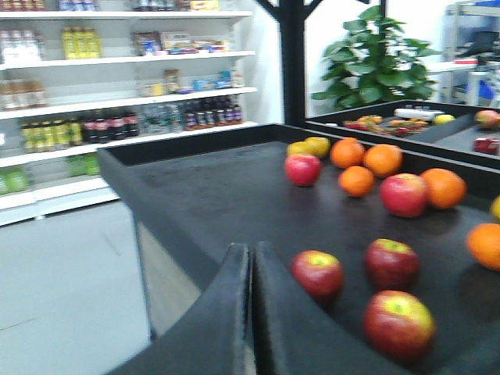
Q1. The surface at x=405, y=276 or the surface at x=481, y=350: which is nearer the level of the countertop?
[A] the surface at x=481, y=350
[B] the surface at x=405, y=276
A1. B

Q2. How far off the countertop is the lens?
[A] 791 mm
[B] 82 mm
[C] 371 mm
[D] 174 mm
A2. C

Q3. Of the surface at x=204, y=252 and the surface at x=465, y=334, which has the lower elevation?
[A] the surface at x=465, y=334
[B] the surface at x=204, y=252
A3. A

